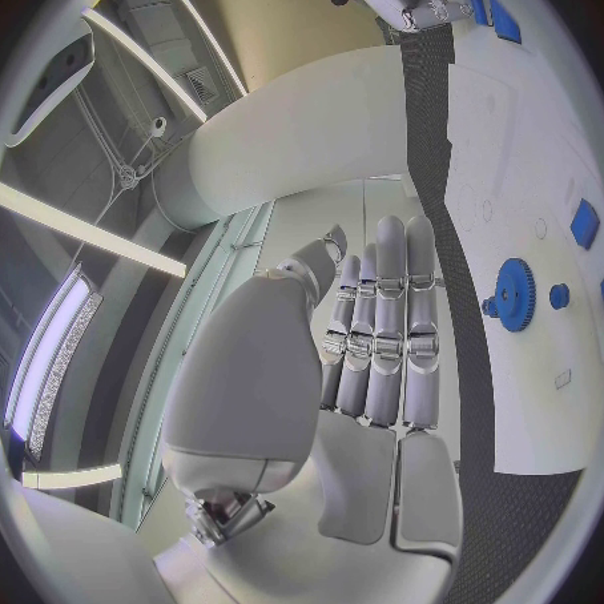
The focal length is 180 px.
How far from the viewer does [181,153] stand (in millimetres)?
1158

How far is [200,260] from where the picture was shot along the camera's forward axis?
1403mm

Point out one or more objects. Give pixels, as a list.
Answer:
- blue gear (514,294)

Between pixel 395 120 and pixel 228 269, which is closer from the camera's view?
pixel 395 120

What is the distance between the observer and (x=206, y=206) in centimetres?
133.9

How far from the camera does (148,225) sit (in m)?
1.246

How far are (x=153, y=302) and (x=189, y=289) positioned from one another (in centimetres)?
33.8

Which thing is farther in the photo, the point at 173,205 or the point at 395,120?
the point at 173,205

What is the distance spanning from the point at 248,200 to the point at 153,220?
974 millimetres

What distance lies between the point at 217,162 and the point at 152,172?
0.902 m

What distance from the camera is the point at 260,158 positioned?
1002 mm

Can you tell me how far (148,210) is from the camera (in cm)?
131.4

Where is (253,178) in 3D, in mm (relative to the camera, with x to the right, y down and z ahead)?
(-330, -673, 1103)

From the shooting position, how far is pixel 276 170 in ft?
3.393

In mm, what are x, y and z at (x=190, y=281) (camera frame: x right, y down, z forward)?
(-914, -138, 1322)

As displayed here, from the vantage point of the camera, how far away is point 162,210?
135.2 cm

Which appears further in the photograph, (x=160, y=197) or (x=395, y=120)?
(x=160, y=197)

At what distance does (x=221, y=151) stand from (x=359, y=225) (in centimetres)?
104.9
